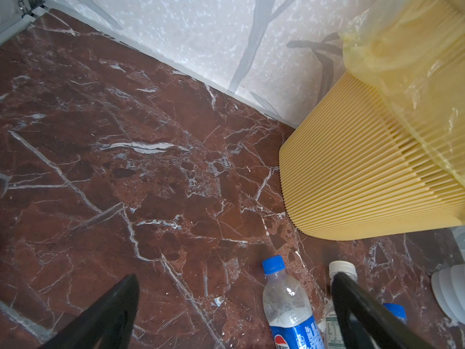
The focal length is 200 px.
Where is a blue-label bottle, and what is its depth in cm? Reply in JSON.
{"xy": [286, 304], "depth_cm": 24.3}
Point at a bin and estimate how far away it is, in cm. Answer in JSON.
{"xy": [381, 169], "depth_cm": 21.3}
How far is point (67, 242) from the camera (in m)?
0.214
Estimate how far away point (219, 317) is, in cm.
24.6
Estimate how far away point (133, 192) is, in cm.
26.4
